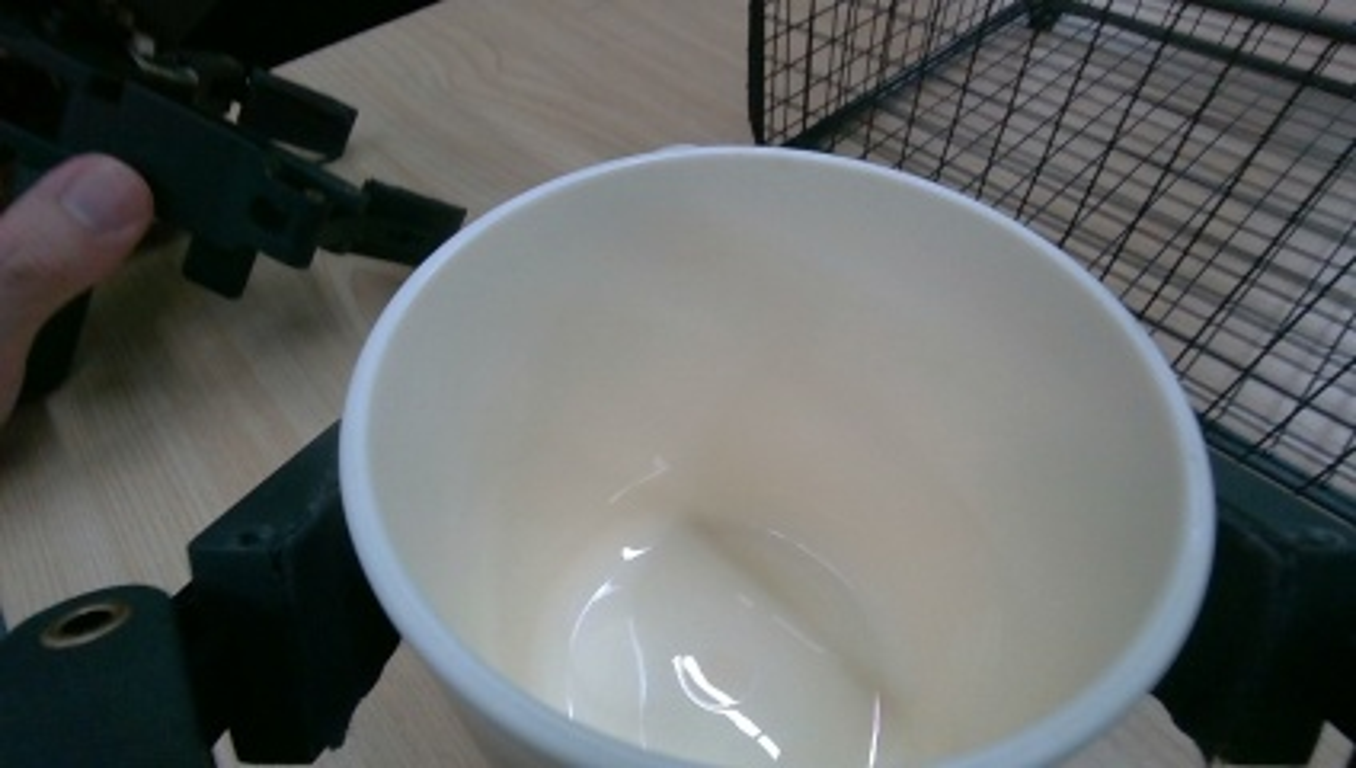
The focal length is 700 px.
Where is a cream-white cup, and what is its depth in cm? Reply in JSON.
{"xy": [769, 465], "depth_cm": 13.0}
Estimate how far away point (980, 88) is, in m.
0.306
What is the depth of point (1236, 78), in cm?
29.7
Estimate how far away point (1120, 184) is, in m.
0.257
